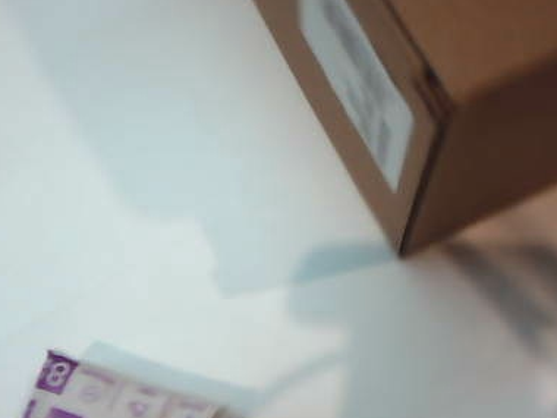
how far behind the box located at <500, 43>, depth-wise, is point <245, 96>?
A: 105 millimetres B: 163 millimetres C: 253 millimetres D: 68 millimetres
A
What's the camera's distance to point <197, 165>?
A: 922 millimetres B: 228 millimetres C: 459 millimetres
B
Quick one: depth of point <490, 346>?
A: 67 millimetres B: 114 millimetres C: 195 millimetres
C
Checking: how far is point <484, 169> from my camera right now?
A: 107 millimetres B: 68 millimetres C: 168 millimetres
C
Report the depth value at point <12, 37>.
A: 86 millimetres B: 256 millimetres C: 148 millimetres D: 442 millimetres
B
Estimate the real-world distance between point <245, 96> and the box located at <500, 43>.
A: 233 millimetres B: 457 millimetres C: 895 millimetres D: 119 millimetres
D
Any idea how far point <197, 165> is from point <12, 37>?
A: 43 millimetres B: 91 millimetres
B
Checking: how far is point <484, 169> from point <230, 320>?
A: 53 millimetres B: 88 millimetres
B
